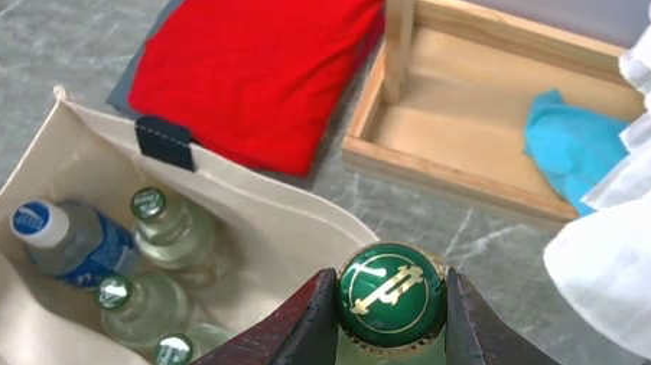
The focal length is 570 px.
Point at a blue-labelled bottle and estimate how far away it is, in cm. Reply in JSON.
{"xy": [74, 243], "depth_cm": 41.7}
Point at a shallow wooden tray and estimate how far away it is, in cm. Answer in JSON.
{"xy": [452, 134], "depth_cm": 66.9}
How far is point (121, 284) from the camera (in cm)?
41.7
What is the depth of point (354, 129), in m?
0.610
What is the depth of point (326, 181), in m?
0.643
